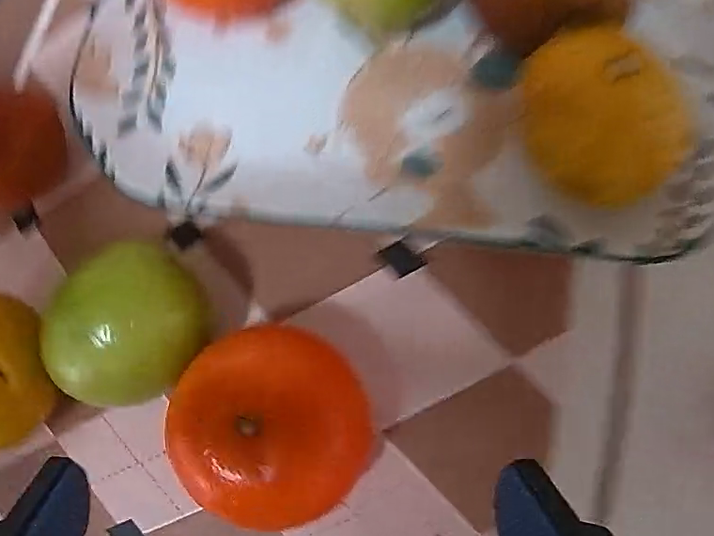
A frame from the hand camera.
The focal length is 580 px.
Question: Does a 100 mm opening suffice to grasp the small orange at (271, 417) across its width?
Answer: yes

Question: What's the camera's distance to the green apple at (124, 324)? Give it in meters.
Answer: around 0.170 m

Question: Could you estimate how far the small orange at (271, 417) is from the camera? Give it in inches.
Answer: around 6.1 in

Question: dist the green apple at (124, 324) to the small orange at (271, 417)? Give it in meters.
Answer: around 0.053 m

